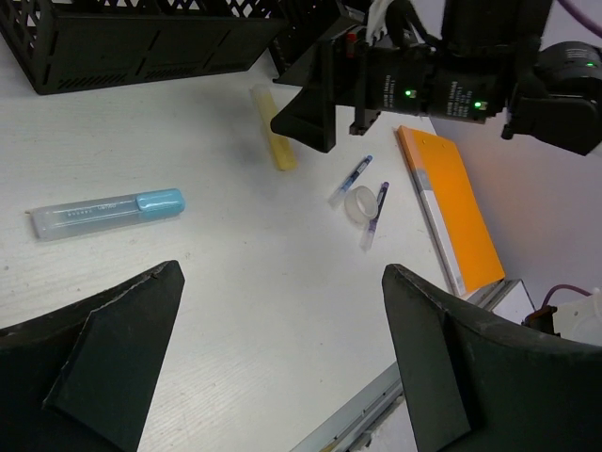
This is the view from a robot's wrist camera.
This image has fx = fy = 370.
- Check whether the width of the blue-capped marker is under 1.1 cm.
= nope
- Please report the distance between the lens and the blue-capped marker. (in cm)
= 29.4
